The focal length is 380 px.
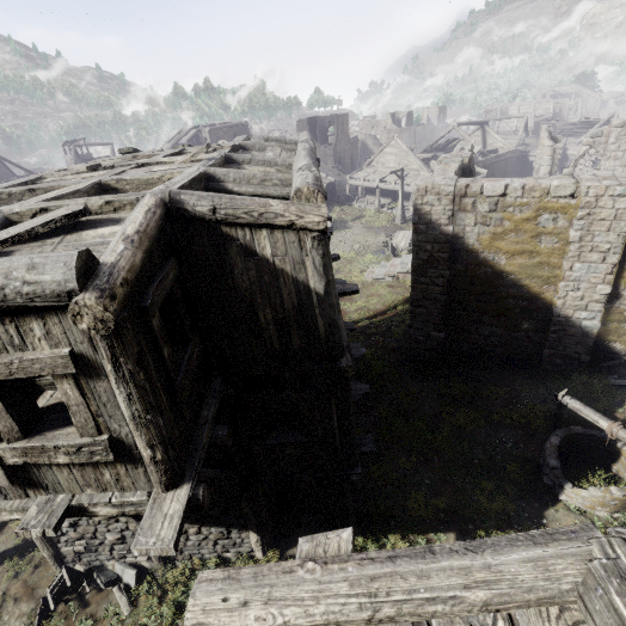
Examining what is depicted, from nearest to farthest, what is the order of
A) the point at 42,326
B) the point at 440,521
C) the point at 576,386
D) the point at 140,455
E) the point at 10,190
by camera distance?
the point at 42,326
the point at 140,455
the point at 10,190
the point at 440,521
the point at 576,386

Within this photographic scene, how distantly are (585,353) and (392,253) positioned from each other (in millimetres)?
15724

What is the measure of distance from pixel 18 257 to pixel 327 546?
3723mm

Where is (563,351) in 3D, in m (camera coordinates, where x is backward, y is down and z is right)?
(-13.68, 1.32, 8.68)

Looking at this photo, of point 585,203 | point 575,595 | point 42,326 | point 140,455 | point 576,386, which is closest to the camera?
point 575,595

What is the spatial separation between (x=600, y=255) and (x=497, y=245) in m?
2.78

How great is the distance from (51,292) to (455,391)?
13.6m

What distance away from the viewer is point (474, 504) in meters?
9.52

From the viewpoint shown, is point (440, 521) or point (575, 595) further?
point (440, 521)

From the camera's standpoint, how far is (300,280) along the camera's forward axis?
6.01 meters

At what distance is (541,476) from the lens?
32.8ft

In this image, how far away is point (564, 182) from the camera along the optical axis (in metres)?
11.5

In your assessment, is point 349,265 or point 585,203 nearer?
point 585,203

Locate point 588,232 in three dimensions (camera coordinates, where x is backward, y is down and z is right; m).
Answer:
(-11.60, -2.42, 8.12)

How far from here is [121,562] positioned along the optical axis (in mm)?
8975

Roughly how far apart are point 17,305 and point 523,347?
15252 mm

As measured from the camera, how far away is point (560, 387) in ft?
43.6

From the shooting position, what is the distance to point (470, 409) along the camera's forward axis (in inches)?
533

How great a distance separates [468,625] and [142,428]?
3.51 meters

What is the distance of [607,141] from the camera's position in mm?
25605

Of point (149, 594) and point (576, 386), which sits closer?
point (149, 594)

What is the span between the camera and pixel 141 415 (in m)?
4.20

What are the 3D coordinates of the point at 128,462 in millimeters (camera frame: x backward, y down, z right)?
(-4535, 1788, -2221)
